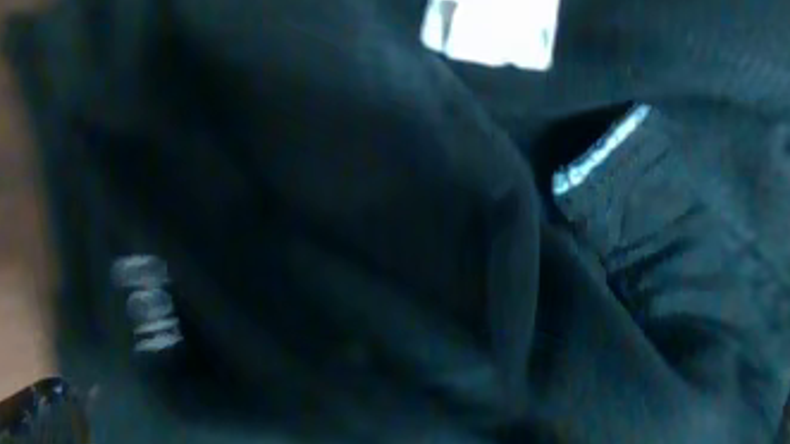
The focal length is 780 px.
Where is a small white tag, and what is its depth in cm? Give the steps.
Position in the image: (492, 10)
Edges: (428, 4), (557, 17)
Apparent size = sqrt((557 - 428)^2 + (17 - 4)^2) = 130 px
Physical size: about 3.1 cm
Depth = focal length * physical size / apparent size = 780 * 3.1 / 130 = 18.6 cm
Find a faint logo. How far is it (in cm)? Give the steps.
Position in the image: (142, 299)
Edges: (135, 257), (158, 352)
Apparent size = sqrt((158 - 135)^2 + (352 - 257)^2) = 98 px
Physical size: about 2.0 cm
Depth = focal length * physical size / apparent size = 780 * 2.0 / 98 = 15.9 cm
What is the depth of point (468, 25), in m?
0.182
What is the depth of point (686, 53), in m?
0.173
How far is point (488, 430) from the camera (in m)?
0.152
